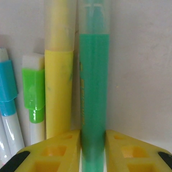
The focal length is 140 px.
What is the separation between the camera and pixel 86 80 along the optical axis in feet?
0.231

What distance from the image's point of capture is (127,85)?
0.081m

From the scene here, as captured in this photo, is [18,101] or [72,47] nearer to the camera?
[72,47]

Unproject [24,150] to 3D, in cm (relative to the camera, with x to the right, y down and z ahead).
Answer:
(-2.8, 3.0, 6.5)

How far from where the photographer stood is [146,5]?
0.066 m

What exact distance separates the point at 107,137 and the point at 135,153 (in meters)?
0.016

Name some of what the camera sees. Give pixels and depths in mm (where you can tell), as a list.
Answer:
- matching yellow highlighter pen [60,89]: 75 mm
- long green plastic highlighter pen [94,71]: 68 mm
- clear plastic cap [94,16]

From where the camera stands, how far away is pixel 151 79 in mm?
78

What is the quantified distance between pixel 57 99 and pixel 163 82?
0.196 ft

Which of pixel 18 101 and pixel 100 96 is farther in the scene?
pixel 18 101

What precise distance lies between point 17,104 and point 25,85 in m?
0.025

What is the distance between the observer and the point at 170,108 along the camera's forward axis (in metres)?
0.082

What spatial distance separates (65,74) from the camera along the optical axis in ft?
0.239

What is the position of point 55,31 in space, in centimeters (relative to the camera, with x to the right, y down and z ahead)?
(-1.4, -2.6, 6.7)

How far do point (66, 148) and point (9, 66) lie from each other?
0.057 metres

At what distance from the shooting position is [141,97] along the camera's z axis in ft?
0.269

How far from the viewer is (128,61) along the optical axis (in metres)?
0.076

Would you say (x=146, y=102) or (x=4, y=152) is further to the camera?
(x=4, y=152)
